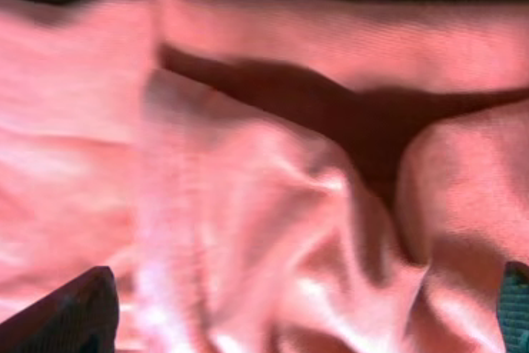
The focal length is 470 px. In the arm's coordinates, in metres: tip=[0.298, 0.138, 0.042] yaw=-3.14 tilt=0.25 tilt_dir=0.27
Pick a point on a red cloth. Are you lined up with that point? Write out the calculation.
Red cloth: pixel (303, 156)
Spot straight below the gripper: (332, 213)
Gap right in the image ~ -0.008 m
Gap up in the image ~ 0.014 m
Image right, in the arm's axes = (cos(yaw), sin(yaw)) = (cos(-3.14), sin(-3.14)) = (-1.000, -0.002)
Image up, in the arm's axes = (-sin(yaw), cos(yaw)) = (0.002, -1.000)
Move = gap right * image right + gap up * image up = -0.008 * (-1.000, -0.002) + 0.014 * (0.002, -1.000) = (0.008, -0.014) m
Goal = tip + move = (0.298, 0.138) + (0.008, -0.014) = (0.306, 0.124) m
Length of the move = sqrt(0.008**2 + (-0.014)**2) = 0.016 m
Lined up (within 0.02 m)? 0.016 < 0.02, so yes
